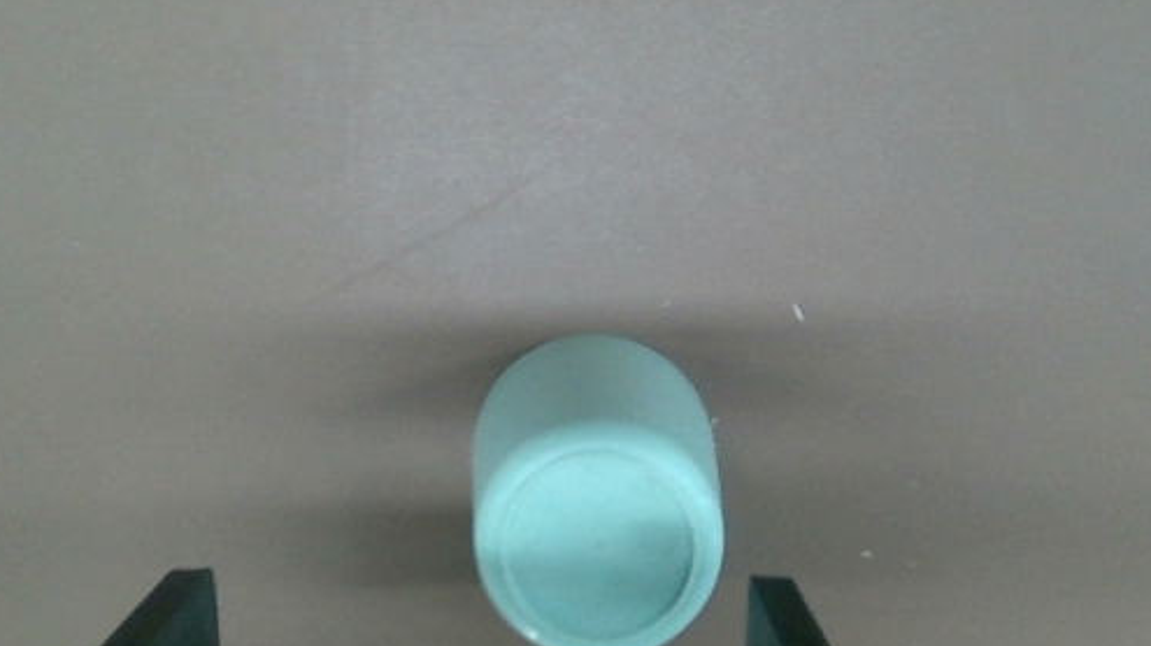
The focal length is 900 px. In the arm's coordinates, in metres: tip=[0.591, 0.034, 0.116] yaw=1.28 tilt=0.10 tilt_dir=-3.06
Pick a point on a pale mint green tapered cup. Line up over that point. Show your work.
Pale mint green tapered cup: pixel (598, 528)
Going straight down, the gripper lands at: (506, 534)
Gap right in the image ~ 0.020 m
Gap up in the image ~ 0.002 m
Image right, in the arm's axes = (cos(yaw), sin(yaw)) = (cos(1.28), sin(1.28)) = (0.287, 0.958)
Image up, in the arm's axes = (-sin(yaw), cos(yaw)) = (-0.958, 0.287)
Move = gap right * image right + gap up * image up = 0.020 * (0.287, 0.958) + 0.002 * (-0.958, 0.287) = (0.004, 0.020) m
Target = tip + move = (0.591, 0.034) + (0.004, 0.020) = (0.595, 0.054) m
Distance to move = sqrt(0.004**2 + 0.020**2) = 0.02040 m
Already lined up (within 0.02 m)? 0.02040 >= 0.02, so no
